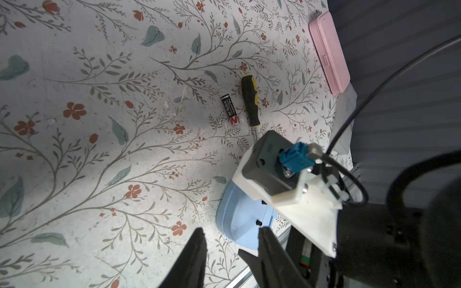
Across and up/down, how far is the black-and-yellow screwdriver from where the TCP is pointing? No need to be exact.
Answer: Right by 3 centimeters, up by 5 centimeters
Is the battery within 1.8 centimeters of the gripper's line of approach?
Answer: No
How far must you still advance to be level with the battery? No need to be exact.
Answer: 19 centimeters
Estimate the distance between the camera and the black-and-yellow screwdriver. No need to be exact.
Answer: 26 centimeters
